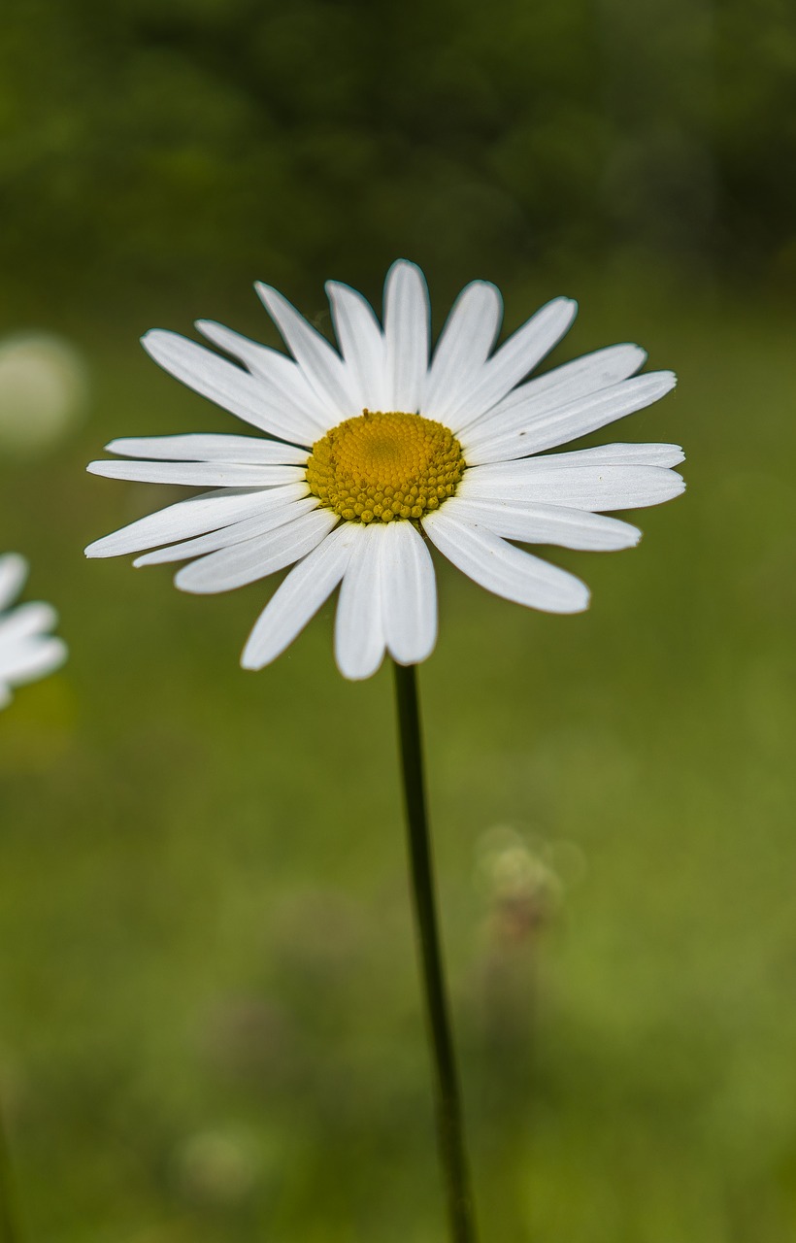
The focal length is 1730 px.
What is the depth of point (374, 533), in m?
0.145
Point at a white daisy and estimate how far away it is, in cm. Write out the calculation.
Position in the image: (394, 465)
Edges: (85, 550), (672, 445)
Size in the image = √((672 - 85)² + (550 - 445)²) = 596 px
Actual size ≈ 5.1 cm
Depth = focal length · actual size / size in the image = 1730 · 5.1 / 596 = 14.8 cm
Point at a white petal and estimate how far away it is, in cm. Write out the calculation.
Position in the image: (572, 485)
Edges: (462, 483), (683, 487)
Size in the image = √((683 - 462)² + (487 - 483)²) = 221 px
Actual size ≈ 1.8 cm
Depth = focal length · actual size / size in the image = 1730 · 1.8 / 221 = 14.1 cm
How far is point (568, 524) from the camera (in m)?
0.136
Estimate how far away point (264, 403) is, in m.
0.158
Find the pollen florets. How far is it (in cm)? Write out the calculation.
Position in the image: (385, 466)
Edges: (307, 474), (463, 458)
Size in the image = √((463 - 307)² + (474 - 458)²) = 157 px
Actual size ≈ 1.3 cm
Depth = focal length · actual size / size in the image = 1730 · 1.3 / 157 = 14.3 cm
